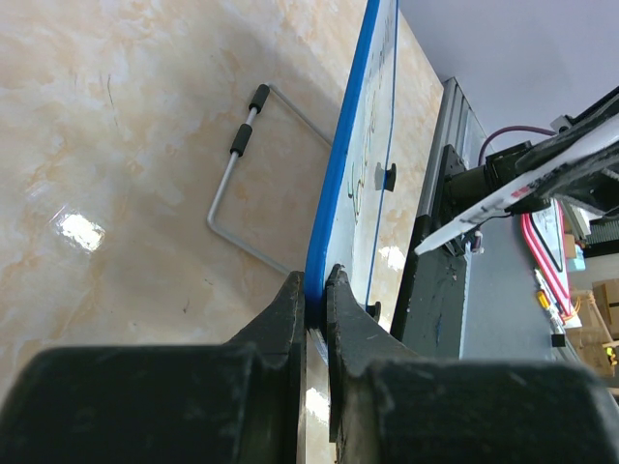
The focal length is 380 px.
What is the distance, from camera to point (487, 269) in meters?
0.622

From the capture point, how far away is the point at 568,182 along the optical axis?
18.6cm

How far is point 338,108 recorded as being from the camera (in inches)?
15.96

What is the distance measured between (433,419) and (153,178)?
0.232 m

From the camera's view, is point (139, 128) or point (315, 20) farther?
point (315, 20)

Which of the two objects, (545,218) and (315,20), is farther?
(545,218)

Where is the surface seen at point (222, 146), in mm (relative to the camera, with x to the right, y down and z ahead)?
(-67, -63, 277)

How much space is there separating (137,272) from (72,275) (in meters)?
0.033

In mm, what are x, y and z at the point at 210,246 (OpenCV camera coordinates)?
(-69, 9, 249)

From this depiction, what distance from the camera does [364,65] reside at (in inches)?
6.23

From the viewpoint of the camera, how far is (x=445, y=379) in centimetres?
3.2

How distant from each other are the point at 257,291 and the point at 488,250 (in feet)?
1.670

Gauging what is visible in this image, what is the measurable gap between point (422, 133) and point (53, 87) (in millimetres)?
480

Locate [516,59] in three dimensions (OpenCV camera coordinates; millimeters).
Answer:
(367, -314, 676)

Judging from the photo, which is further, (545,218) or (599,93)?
(545,218)

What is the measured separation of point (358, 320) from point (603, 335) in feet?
9.900

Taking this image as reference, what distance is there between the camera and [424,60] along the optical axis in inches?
25.64

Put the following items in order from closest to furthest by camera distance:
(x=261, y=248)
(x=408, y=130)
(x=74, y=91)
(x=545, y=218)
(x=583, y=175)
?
(x=583, y=175), (x=74, y=91), (x=261, y=248), (x=408, y=130), (x=545, y=218)

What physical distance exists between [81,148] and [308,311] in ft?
0.560

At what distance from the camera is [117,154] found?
0.713 ft

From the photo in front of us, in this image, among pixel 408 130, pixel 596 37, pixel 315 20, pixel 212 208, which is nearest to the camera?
pixel 212 208

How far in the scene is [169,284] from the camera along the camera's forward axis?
222mm

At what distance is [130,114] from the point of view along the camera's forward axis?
22.9 centimetres
